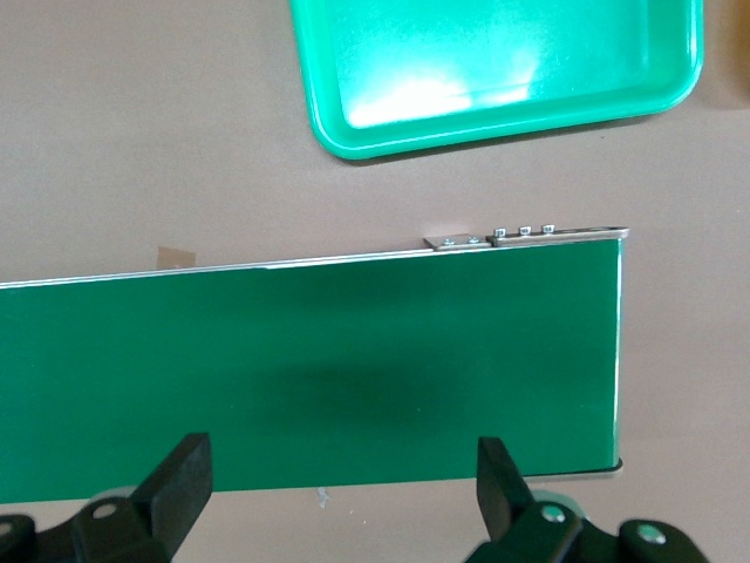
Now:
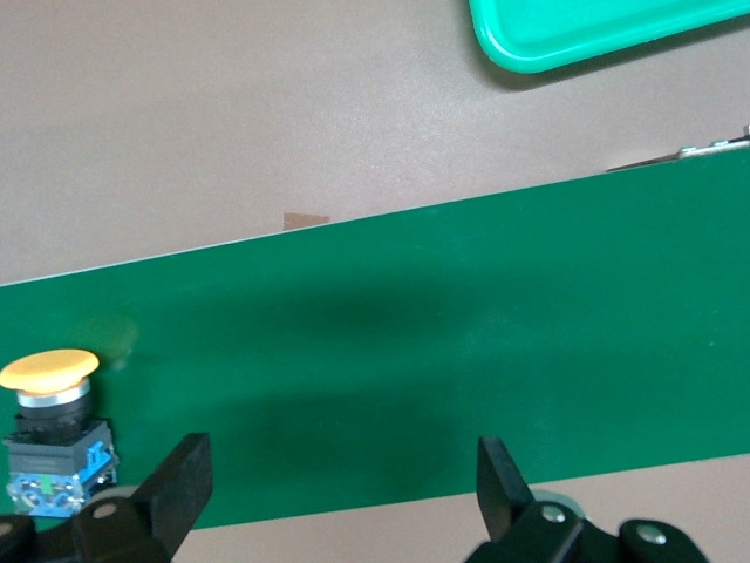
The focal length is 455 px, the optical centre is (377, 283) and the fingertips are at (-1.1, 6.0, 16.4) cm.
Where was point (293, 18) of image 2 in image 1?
[165, 87]
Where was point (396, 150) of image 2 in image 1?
[251, 204]
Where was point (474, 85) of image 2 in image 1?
[315, 158]
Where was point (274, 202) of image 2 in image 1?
[149, 236]
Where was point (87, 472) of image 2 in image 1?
out of view
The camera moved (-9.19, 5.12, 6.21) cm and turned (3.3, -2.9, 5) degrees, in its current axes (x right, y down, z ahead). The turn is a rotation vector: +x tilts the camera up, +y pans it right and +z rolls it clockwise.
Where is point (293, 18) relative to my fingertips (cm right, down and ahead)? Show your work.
Match in image 1: (165, 87)
Lens distortion: small
Without the rotation = (165, 87) rotated by (-3.3, 2.9, -5) degrees = (182, 139)
Parallax in y = 139 - 18 = 121 px
Pixels from centre = 139 - 283 = -144 px
Depth = (focal length * move down - pixels from centre * move ahead) / parallax = (455 * 5.12 - (-144) * 6.21) / 121 = (2329.6 - (-894.24)) / 121 = 3223.84 / 121 = 26.6 cm
Right of the camera ≈ -5.0 cm
Down from the camera ≈ -15.7 cm
Offset = (right, down, depth) - fingertips = (-5.0, -15.7, 26.6) - (-1.1, 6.0, 16.4) = (-3.9, -21.7, 10.2) cm
Would closing now pinch that exact spot? no
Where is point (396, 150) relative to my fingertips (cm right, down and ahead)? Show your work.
Match in image 1: (251, 204)
Lens distortion: small
Without the rotation = (251, 204) rotated by (-3.3, 2.9, -5) degrees = (271, 242)
Parallax in x = 271 - 396 = -125 px
Pixels from centre = 271 - 377 = -106 px
Depth = (focal length * move right - pixels from centre * move ahead) / parallax = (455 * (-9.19) - (-106) * 6.21) / (-125) = (-4181.45 - (-658.26)) / (-125) = -3523.19 / (-125) = 28.2 cm
Right of the camera = (x - centre x) * depth / focal length = (396 - 377) * 28.2 / 455 = 1.2 cm
Down from the camera = (y - centre y) * depth / focal length = (150 - 283) * 28.2 / 455 = -8.2 cm
Offset = (right, down, depth) - fingertips = (1.2, -8.2, 28.2) - (-1.1, 6.0, 16.4) = (2.3, -14.2, 11.8) cm
Would closing now pinch that exact spot? no
